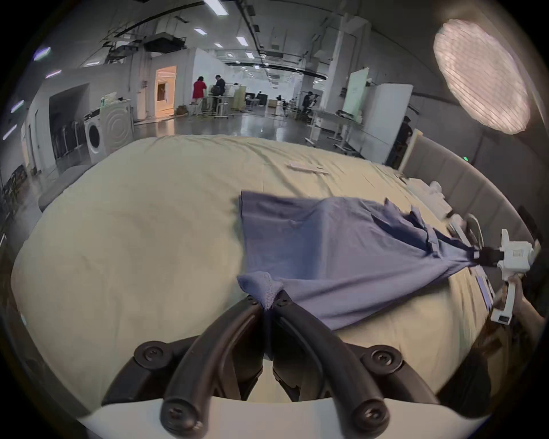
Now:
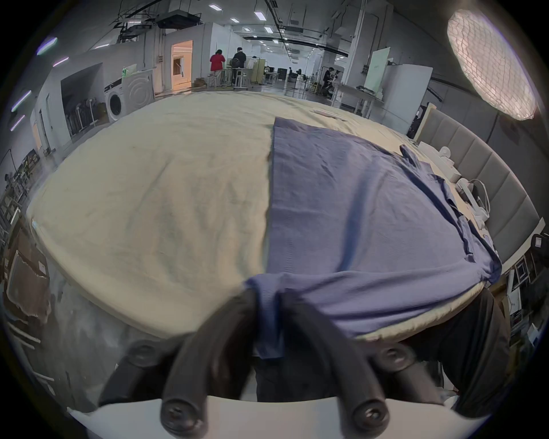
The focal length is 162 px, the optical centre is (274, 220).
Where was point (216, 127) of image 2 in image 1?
[165, 232]
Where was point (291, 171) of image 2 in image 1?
hidden
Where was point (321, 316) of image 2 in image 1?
on the gripper
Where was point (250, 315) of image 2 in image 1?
on the gripper
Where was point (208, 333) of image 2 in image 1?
on the gripper
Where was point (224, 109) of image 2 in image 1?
[182, 181]
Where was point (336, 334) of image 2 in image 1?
on the gripper
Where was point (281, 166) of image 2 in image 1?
hidden
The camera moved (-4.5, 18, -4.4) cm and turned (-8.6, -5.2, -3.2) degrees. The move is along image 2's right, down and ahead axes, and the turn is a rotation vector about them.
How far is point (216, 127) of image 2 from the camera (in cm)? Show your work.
Same point in image 1: (165, 232)
Lens distortion: too large to triangulate
Estimated depth ≈ 31.2 cm
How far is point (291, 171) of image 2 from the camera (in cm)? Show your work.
Same point in image 1: hidden, so can't triangulate
Estimated depth ≈ 22.2 cm
